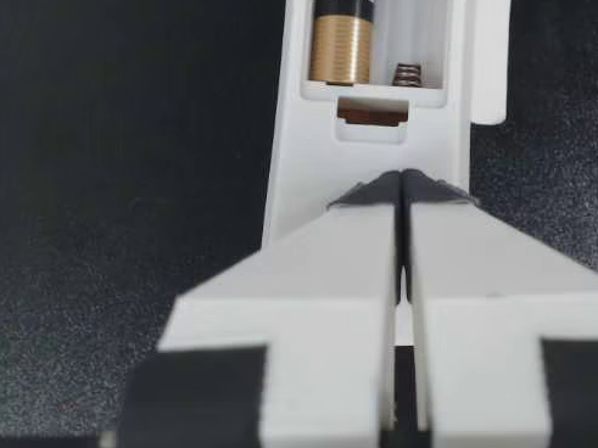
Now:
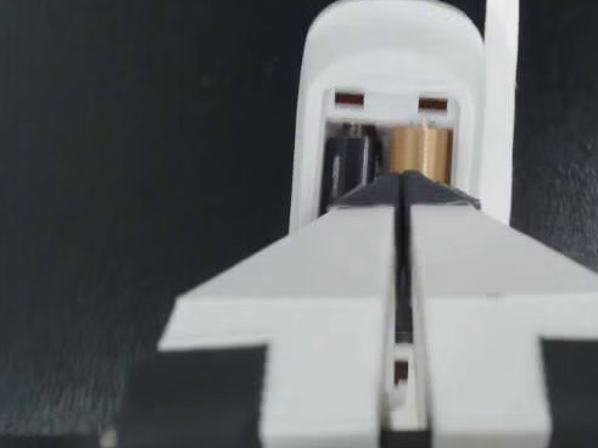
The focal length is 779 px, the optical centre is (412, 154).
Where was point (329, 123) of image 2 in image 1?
out of view
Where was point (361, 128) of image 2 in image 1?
out of view
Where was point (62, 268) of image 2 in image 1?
[56, 35]
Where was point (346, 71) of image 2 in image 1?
out of view
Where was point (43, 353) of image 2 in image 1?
[38, 118]
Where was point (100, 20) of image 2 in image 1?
out of view
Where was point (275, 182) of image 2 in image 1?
out of view
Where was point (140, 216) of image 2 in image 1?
out of view
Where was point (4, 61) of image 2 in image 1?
out of view
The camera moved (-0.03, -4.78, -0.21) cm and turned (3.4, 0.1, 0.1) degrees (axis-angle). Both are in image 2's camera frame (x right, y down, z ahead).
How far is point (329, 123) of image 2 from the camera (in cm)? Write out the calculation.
Match in image 1: out of view, so can't triangulate
Estimated depth ~ 18.9 cm
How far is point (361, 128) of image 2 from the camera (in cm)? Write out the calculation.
Match in image 1: out of view, so can't triangulate
Estimated depth ~ 19.0 cm
